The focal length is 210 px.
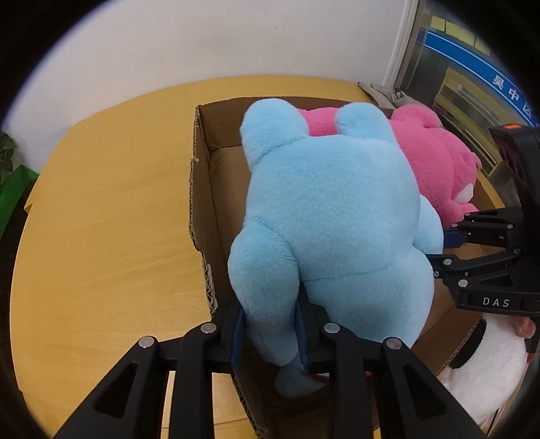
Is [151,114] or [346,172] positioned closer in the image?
[346,172]

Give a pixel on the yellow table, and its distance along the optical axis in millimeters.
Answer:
[101, 236], 201 millimeters

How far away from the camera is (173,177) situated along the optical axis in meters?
0.26

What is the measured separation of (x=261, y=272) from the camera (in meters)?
0.09

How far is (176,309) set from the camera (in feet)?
0.57

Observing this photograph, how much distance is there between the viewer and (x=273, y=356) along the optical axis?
102 millimetres

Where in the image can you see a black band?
(471,346)

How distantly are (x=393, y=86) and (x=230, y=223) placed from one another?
105.9cm

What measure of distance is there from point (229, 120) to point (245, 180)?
0.09 m

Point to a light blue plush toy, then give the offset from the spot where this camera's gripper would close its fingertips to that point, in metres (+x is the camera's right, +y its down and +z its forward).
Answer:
[331,202], offset (0.029, -0.049, -0.034)

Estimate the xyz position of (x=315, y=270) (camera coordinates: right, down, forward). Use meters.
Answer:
(0.022, 0.018, 0.100)

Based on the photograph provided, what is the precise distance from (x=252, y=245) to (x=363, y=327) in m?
0.07

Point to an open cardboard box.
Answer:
(199, 176)

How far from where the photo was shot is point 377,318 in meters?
0.10

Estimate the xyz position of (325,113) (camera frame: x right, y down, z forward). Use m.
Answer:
(0.064, -0.138, 0.207)

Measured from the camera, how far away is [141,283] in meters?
0.18

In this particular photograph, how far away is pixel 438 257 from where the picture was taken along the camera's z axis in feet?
0.34

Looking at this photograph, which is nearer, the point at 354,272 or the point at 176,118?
the point at 354,272

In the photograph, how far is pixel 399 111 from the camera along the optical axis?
0.25 m

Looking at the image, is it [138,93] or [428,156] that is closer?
[428,156]

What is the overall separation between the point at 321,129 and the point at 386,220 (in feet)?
0.49
